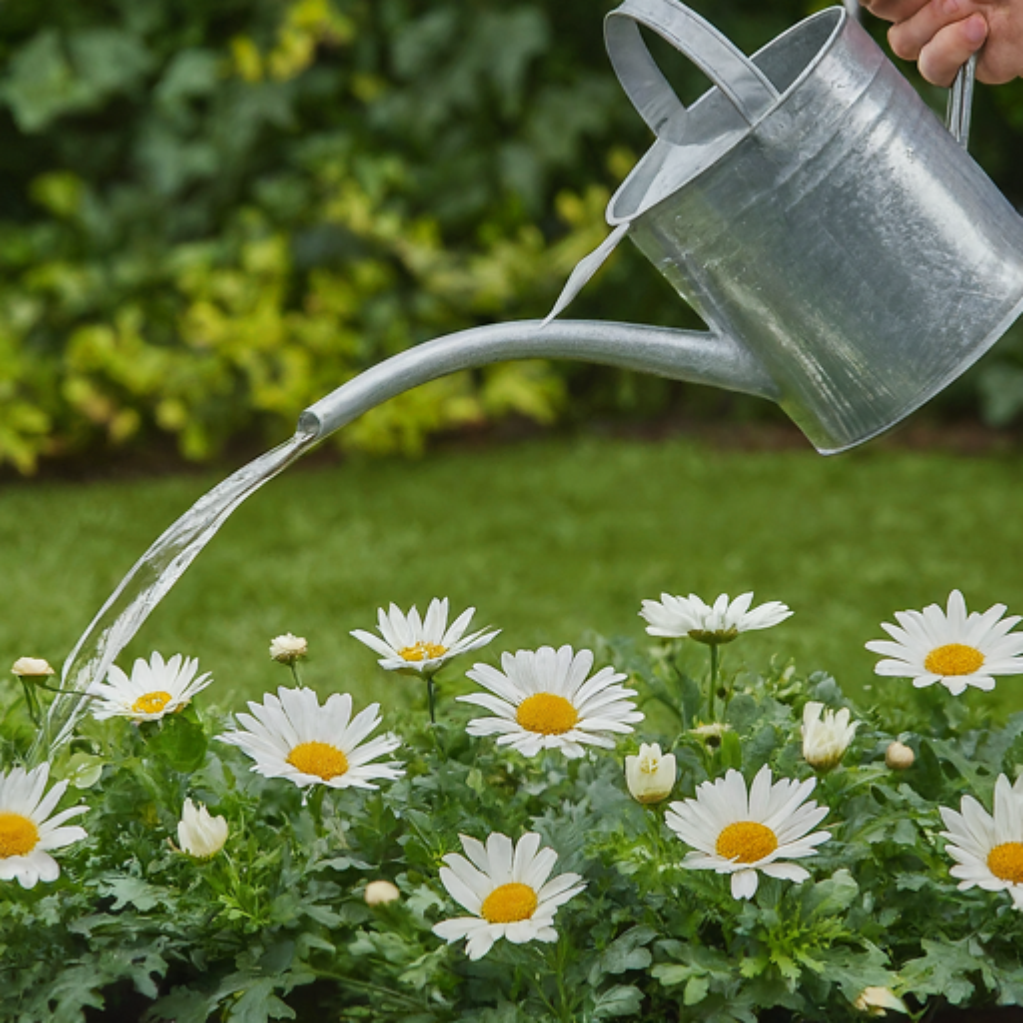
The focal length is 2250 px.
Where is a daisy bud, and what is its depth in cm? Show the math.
Location: (826, 736)
Edge pixels: (822, 704), (824, 770)
Size in the image = √((824 - 822)² + (770 - 704)²) = 66 px
True size ≈ 2.3 cm
Distance from the camera = focal length × true size / size in the image = 2250 × 2.3 / 66 = 78.4 cm
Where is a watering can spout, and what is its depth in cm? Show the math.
Location: (546, 344)
Edge pixels: (302, 412), (738, 344)
Size in the image = √((738 - 302)² + (412 - 344)²) = 441 px
True size ≈ 16.0 cm
Distance from the camera = focal length × true size / size in the image = 2250 × 16.0 / 441 = 81.6 cm
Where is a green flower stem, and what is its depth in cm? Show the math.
Location: (714, 678)
Edge pixels: (710, 720), (716, 644)
Size in the image = √((716 - 710)² + (720 - 644)²) = 76 px
True size ≈ 2.9 cm
Distance from the camera = focal length × true size / size in the image = 2250 × 2.9 / 76 = 85.9 cm
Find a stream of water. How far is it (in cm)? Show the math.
Location: (154, 588)
Edge pixels: (30, 760), (298, 432)
Size in the image = √((298 - 30)² + (760 - 432)²) = 424 px
True size ≈ 15.7 cm
Distance from the camera = focal length × true size / size in the image = 2250 × 15.7 / 424 = 83.3 cm
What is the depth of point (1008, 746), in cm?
86.2
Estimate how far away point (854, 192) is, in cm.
80.4
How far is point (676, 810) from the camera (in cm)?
75.8
